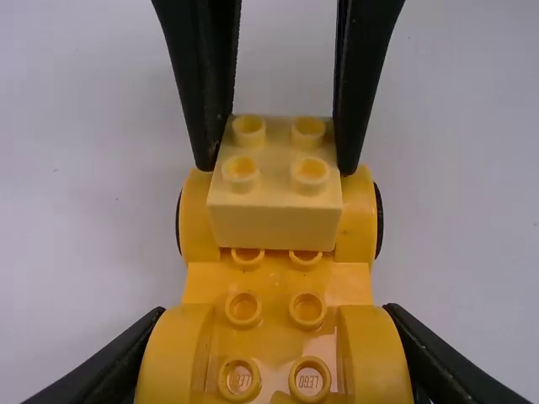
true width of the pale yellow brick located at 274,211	3.2 cm.
